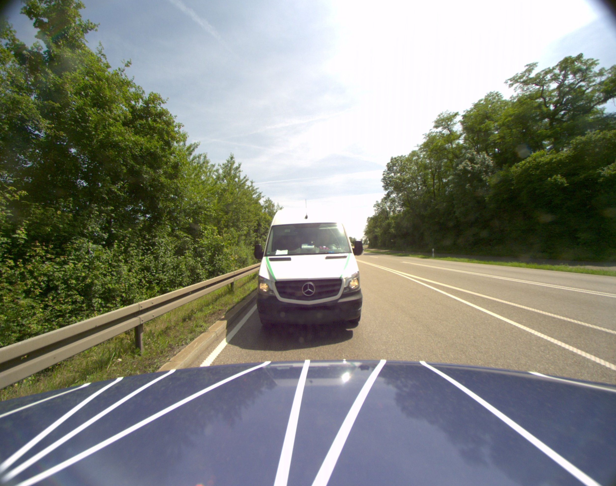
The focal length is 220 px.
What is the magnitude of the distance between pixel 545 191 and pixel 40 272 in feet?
90.0

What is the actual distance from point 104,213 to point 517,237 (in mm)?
29568

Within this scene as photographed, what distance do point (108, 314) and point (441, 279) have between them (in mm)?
12619

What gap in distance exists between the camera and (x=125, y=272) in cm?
594

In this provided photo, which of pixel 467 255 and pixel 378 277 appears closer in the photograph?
pixel 378 277

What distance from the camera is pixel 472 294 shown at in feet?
24.9

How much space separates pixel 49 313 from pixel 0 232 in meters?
1.58

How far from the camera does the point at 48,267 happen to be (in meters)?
4.29

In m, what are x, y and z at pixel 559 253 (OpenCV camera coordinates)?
(20.04, 0.86, 17.84)

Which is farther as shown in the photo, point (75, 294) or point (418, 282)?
point (418, 282)

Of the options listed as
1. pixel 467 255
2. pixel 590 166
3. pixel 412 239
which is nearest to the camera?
pixel 590 166

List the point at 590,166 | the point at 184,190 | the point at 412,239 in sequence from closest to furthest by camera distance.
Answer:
1. the point at 184,190
2. the point at 590,166
3. the point at 412,239

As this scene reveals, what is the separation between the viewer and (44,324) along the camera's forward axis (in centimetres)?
375

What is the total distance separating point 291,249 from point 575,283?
11715 millimetres

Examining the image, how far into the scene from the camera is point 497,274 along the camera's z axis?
12.2 m

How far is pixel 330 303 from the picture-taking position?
143 inches

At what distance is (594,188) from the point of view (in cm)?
1629

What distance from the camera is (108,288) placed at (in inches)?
210

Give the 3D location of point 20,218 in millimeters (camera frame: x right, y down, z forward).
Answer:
(-4929, -411, 3856)

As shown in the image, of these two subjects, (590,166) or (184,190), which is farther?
(590,166)

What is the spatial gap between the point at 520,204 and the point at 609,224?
19.7 ft

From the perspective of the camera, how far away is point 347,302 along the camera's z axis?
376 centimetres

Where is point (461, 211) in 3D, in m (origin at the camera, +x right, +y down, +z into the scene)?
(18.16, -3.71, 26.61)
